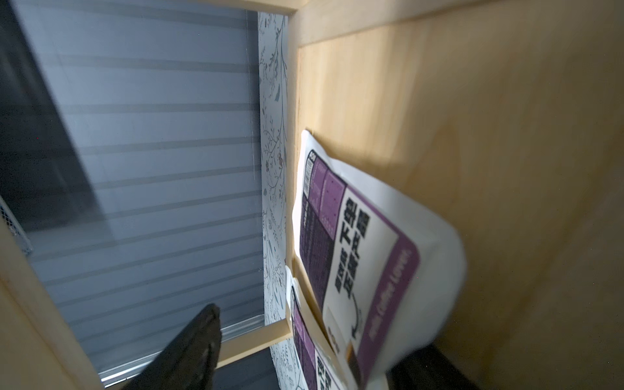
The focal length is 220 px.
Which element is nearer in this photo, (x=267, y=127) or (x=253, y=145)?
(x=267, y=127)

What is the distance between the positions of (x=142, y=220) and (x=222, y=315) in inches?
14.29

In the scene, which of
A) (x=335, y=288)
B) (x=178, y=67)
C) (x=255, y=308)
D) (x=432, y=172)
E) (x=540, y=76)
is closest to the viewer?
(x=540, y=76)

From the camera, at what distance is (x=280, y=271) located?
0.392 metres

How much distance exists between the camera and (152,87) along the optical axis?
33.4cm

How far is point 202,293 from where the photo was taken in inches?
22.29

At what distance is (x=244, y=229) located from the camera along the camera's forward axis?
52.5 centimetres

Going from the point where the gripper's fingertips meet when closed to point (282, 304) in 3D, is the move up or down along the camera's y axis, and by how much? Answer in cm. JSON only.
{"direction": "down", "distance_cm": 14.9}

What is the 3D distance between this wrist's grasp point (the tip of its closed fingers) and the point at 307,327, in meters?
0.091

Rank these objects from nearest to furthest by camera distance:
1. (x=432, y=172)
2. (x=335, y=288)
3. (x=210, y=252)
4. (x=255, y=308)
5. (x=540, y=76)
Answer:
(x=540, y=76), (x=432, y=172), (x=335, y=288), (x=210, y=252), (x=255, y=308)

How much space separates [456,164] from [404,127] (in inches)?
0.88

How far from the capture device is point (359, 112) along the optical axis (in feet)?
0.333

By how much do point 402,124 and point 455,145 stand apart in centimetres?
2.1

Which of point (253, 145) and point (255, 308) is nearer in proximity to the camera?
point (253, 145)

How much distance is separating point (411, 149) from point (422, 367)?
6.7 centimetres

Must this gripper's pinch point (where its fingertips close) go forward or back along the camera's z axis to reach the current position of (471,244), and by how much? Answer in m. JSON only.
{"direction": "back", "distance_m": 0.033}

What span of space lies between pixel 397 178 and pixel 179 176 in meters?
0.421

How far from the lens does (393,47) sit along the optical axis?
3.11 inches

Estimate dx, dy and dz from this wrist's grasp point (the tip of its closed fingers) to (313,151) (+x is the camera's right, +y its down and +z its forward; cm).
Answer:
(0.6, -7.3, 3.8)

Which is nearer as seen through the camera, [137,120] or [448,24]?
[448,24]

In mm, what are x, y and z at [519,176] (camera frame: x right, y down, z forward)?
(50, -3, 51)

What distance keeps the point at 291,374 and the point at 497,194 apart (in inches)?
18.84

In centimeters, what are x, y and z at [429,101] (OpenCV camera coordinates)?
(4.0, -2.7, 6.9)

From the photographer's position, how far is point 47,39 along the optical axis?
10.73 inches

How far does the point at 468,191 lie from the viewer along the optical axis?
62 millimetres

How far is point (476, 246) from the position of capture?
61mm

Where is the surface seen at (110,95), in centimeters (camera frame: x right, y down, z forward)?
(-28.2, -13.1, 31.9)
